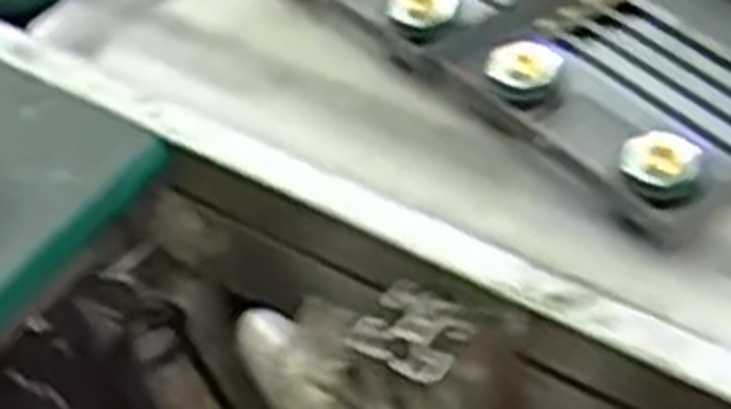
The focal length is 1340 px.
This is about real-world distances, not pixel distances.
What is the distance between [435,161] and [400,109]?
0.129 ft

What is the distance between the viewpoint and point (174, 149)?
0.641 metres

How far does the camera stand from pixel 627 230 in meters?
0.535

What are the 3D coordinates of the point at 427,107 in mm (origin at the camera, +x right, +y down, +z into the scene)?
(29, -45, 625)

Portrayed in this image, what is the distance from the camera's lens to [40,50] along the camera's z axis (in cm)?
70.0

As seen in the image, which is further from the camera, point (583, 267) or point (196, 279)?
point (196, 279)

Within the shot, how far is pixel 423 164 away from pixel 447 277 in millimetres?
71

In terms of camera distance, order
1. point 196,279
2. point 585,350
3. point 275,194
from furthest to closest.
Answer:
point 196,279 → point 275,194 → point 585,350

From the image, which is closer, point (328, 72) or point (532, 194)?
point (532, 194)

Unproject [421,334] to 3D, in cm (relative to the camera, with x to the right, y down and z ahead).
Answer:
(2.4, 5.4, 55.8)

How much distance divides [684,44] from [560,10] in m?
0.067

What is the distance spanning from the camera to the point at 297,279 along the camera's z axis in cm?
64.6

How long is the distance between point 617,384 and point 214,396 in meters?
0.286

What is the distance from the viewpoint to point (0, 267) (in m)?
0.605

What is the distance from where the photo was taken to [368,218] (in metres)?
0.577

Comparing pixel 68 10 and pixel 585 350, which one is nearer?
pixel 585 350

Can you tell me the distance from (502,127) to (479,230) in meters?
0.049

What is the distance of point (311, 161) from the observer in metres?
0.621

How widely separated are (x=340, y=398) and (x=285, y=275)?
10.8cm

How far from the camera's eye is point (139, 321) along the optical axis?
2.274 feet

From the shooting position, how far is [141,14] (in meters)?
0.714

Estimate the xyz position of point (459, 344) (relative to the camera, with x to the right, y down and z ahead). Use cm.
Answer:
(3.9, 5.8, 55.5)

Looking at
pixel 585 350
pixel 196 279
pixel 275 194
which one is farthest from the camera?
pixel 196 279
